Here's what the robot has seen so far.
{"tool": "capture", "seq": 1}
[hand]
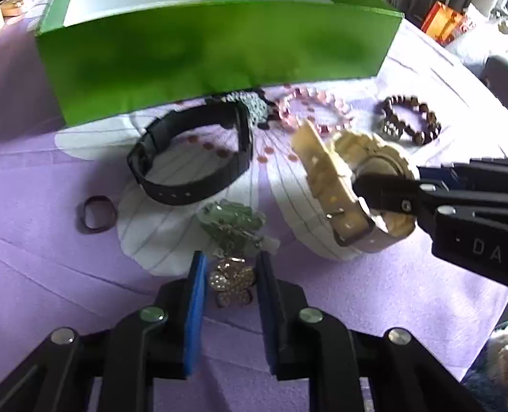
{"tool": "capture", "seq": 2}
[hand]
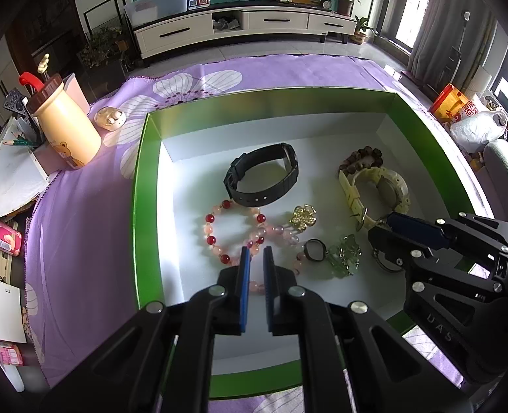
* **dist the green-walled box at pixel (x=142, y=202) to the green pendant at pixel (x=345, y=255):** 168 millimetres
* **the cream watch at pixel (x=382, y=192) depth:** 177 millimetres
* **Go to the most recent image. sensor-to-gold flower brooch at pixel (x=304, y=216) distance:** 171 millimetres
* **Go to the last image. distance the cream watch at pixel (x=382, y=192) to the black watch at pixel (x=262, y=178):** 128 millimetres
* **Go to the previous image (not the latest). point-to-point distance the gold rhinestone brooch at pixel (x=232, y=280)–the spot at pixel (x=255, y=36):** 150 millimetres
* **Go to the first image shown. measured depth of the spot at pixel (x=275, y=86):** 219 millimetres
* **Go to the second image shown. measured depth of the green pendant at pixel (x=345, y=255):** 163 millimetres
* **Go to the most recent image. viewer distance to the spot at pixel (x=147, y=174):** 135 millimetres
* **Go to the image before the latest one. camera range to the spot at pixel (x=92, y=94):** 155 millimetres
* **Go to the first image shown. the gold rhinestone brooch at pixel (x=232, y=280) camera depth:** 125 millimetres
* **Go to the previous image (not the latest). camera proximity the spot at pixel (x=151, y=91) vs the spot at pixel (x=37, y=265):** the spot at pixel (x=37, y=265)
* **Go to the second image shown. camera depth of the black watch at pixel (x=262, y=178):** 201 millimetres
